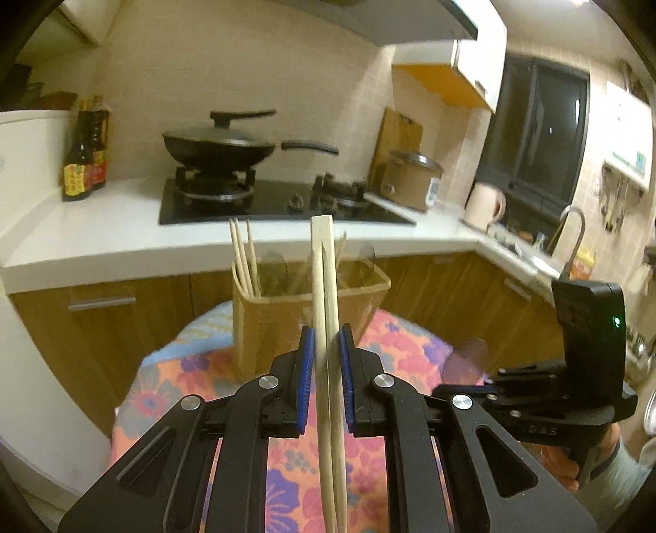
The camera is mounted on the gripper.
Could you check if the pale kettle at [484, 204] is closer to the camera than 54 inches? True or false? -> True.
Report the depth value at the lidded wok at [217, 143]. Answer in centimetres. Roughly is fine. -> Its depth is about 45 centimetres.
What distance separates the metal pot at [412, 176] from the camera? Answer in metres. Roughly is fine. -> Looks like 0.96 metres.
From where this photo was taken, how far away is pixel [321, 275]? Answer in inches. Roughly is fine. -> I'd say 6 inches.
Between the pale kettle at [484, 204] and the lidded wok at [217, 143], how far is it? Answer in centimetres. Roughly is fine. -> Close to 118 centimetres.
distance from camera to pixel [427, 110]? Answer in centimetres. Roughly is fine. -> Close to 117 centimetres.
